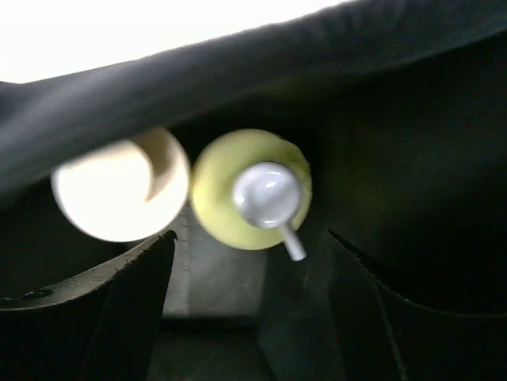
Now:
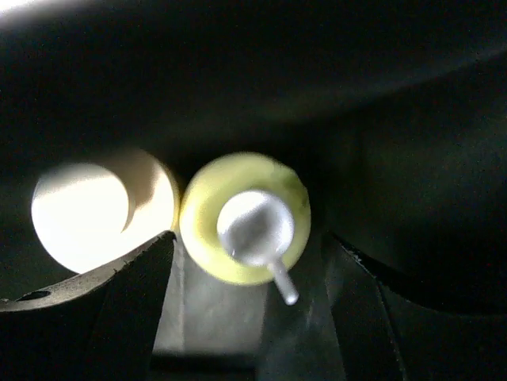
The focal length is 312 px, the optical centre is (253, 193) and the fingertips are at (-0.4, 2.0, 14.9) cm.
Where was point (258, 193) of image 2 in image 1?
[271, 163]
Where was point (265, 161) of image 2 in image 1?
[272, 137]
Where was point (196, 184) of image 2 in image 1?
[208, 157]
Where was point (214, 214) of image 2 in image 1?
[227, 184]
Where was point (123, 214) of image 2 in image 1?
[144, 186]
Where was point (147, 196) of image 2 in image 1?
[166, 168]
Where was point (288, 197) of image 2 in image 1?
[294, 169]
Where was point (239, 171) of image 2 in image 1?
[249, 144]
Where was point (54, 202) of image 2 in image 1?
[79, 175]
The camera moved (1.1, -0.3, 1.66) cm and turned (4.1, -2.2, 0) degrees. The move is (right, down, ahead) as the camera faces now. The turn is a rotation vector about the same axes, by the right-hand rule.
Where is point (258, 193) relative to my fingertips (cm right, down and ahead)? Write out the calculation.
Same point in image 1: (271, 163)
Lens distortion: small
With the camera's turn undone = (271, 163) rotated by (-4.1, 2.2, 0) degrees = (283, 185)
Disparity in x = 283 - 258 = 25 px
Pixels from centre = 283 - 253 = 30 px
Depth = (focal length · move right - pixels from centre · move ahead) / disparity = (312 · 1.1 - 30 · 1.66) / 25 = (343.2 - 49.8) / 25 = 293.4 / 25 = 11.7 cm
Right of the camera = (x - centre x) · depth / focal length = (258 - 253) · 11.7 / 312 = 0.2 cm
Down from the camera = (y - centre y) · depth / focal length = (193 - 193) · 11.7 / 312 = 0.0 cm
Offset = (right, down, depth) - fingertips = (0.2, 0.0, 11.7) - (-0.4, 2.0, 14.9) = (0.6, -2.0, -3.2) cm
If I closed now, would that point be between the fingertips? no
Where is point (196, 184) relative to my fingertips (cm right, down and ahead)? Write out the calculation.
Same point in image 1: (208, 157)
Lens distortion: small
With the camera's turn undone = (208, 157) rotated by (-4.1, 2.2, 0) degrees = (220, 180)
Disparity in x = 220 - 196 = 24 px
Pixels from centre = 220 - 253 = -33 px
Depth = (focal length · move right - pixels from centre · move ahead) / disparity = (312 · 1.1 - (-33) · 1.66) / 24 = (343.2 - (-54.78)) / 24 = 397.98 / 24 = 16.6 cm
Right of the camera = (x - centre x) · depth / focal length = (196 - 253) · 16.6 / 312 = -3.0 cm
Down from the camera = (y - centre y) · depth / focal length = (184 - 193) · 16.6 / 312 = -0.5 cm
Offset = (right, down, depth) - fingertips = (-3.0, -0.5, 16.6) - (-0.4, 2.0, 14.9) = (-2.6, -2.5, 1.7) cm
If I closed now, would that point be between the fingertips? no
